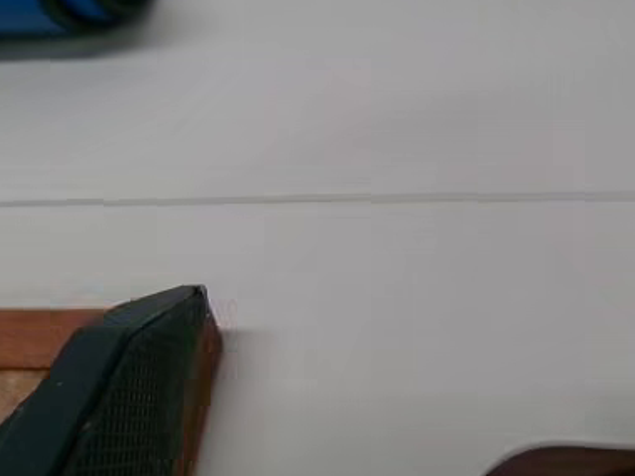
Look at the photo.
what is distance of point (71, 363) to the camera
7.3 cm
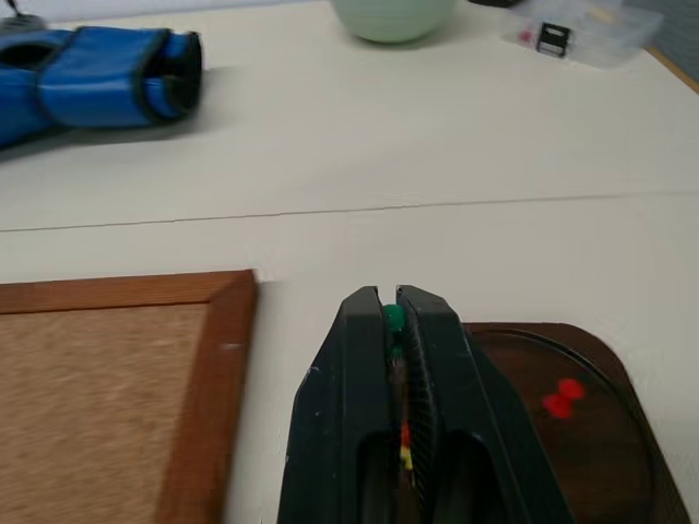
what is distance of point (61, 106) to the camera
28.9 cm
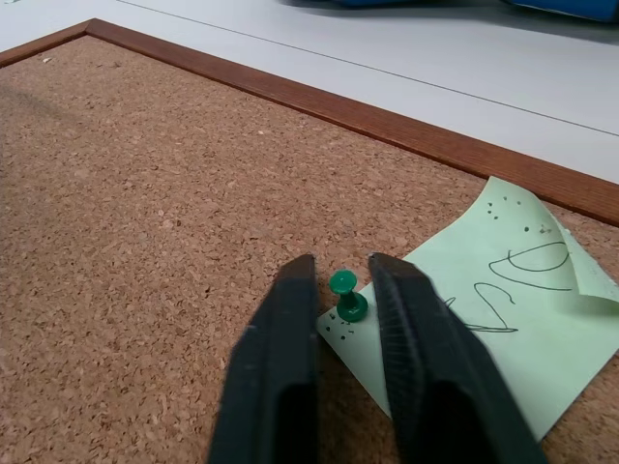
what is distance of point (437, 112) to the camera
17.3 cm
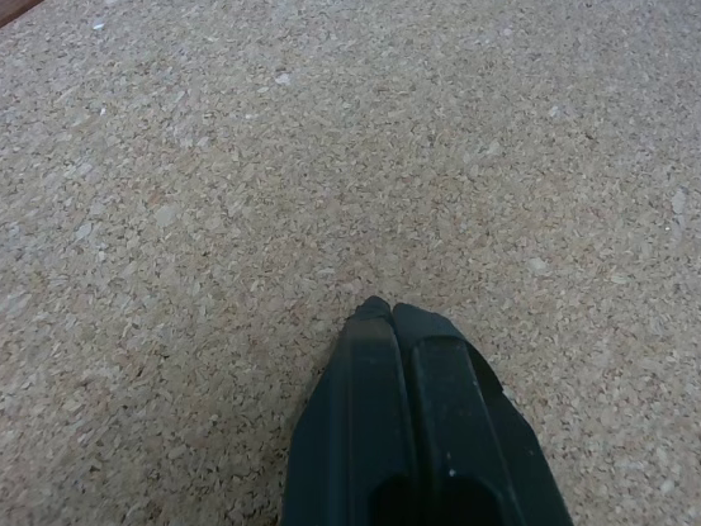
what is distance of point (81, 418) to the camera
9.3 cm
